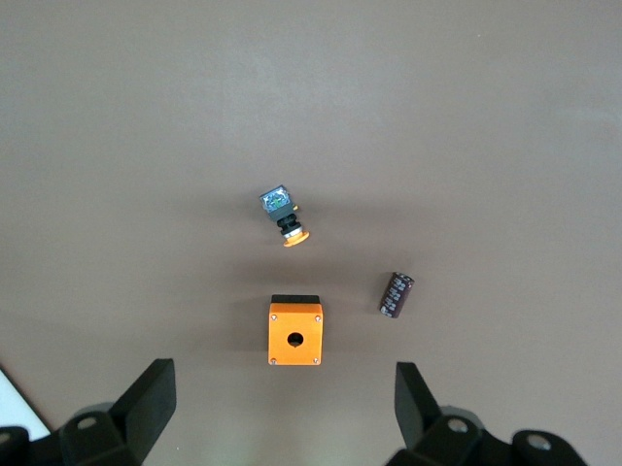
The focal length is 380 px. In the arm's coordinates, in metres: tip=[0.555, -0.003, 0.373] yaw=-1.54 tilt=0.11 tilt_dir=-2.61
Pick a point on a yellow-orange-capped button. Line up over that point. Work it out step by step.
Yellow-orange-capped button: at (283, 216)
Spot straight below the gripper: (289, 225)
Gap right in the picture: about -0.008 m
Gap up in the picture: about 0.011 m
Picture right, in the arm's axes = (cos(yaw), sin(yaw)) = (cos(-1.54), sin(-1.54)) = (0.031, -1.000)
Picture up, in the arm's axes = (-sin(yaw), cos(yaw)) = (1.000, 0.031)
Move = gap right * picture right + gap up * picture up = -0.008 * (0.031, -1.000) + 0.011 * (1.000, 0.031) = (0.011, 0.008) m
Target = tip + move = (0.555, -0.003) + (0.011, 0.008) = (0.566, 0.005) m
Length of the move = sqrt(0.011^2 + 0.008^2) = 0.014 m
Already lined up (within 0.02 m)? 0.014 < 0.02, so yes
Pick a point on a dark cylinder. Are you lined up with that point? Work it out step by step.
Dark cylinder: at (396, 293)
Spot straight below the gripper: (289, 225)
Gap right in the picture: about 0.151 m
Gap up in the picture: about -0.105 m
Picture right, in the arm's axes = (cos(yaw), sin(yaw)) = (cos(-1.54), sin(-1.54)) = (0.031, -1.000)
Picture up, in the arm's axes = (-sin(yaw), cos(yaw)) = (1.000, 0.031)
Move = gap right * picture right + gap up * picture up = 0.151 * (0.031, -1.000) + (-0.105) * (1.000, 0.031) = (-0.100, -0.154) m
Target = tip + move = (0.555, -0.003) + (-0.100, -0.154) = (0.455, -0.157) m
Length of the move = sqrt((-0.100)^2 + (-0.154)^2) = 0.184 m
Lined up (within 0.02 m)? 0.184 >= 0.02, so no
